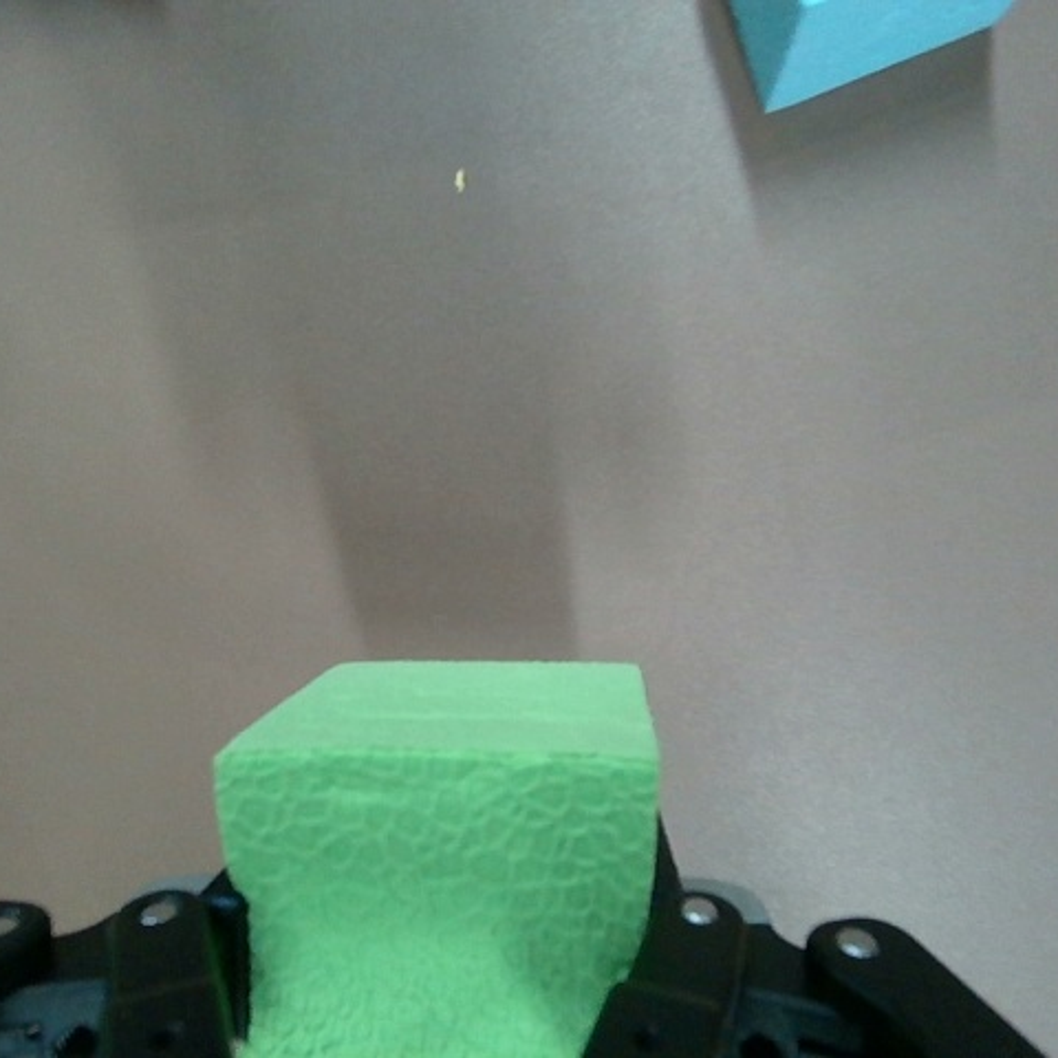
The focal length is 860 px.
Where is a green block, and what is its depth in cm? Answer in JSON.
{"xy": [437, 825], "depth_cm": 11.5}
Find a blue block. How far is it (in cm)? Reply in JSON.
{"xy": [805, 45], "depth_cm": 19.1}
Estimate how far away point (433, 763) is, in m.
0.115
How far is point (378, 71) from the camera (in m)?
0.243
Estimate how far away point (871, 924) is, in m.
0.111
